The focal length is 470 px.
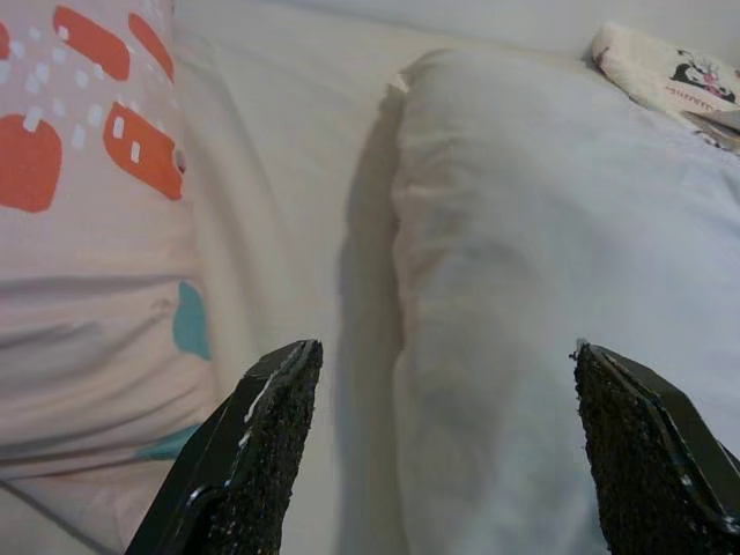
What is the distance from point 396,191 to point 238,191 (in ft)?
0.579

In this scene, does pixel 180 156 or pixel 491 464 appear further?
pixel 180 156

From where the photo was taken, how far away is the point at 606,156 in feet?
1.095

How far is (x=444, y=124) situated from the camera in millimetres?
393

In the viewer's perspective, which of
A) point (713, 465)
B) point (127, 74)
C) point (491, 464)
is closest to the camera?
point (713, 465)

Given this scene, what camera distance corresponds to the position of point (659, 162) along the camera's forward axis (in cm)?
35.8

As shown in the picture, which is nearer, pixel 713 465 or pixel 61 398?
pixel 713 465

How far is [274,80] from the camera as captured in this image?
616mm

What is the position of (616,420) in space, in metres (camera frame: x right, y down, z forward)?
(0.047, 0.027, 0.090)

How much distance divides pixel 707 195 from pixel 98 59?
45.1 centimetres

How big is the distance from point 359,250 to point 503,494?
0.282 m

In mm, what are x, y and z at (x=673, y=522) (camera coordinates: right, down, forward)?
(45, 36, 71)

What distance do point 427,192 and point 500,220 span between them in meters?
0.063

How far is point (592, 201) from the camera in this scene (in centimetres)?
29.3

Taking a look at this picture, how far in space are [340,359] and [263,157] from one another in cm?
25.2

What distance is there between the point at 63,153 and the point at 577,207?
30.0 centimetres

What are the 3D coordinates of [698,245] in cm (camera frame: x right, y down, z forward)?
(20.4, -2.2, 29.6)

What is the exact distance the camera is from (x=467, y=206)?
1.029 feet

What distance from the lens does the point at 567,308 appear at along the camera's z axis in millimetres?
253

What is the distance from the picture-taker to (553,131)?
1.138 feet

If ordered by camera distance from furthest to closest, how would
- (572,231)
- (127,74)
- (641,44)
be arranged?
(641,44) > (127,74) > (572,231)

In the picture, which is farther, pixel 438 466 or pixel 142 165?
pixel 142 165

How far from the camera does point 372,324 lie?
1.325 feet
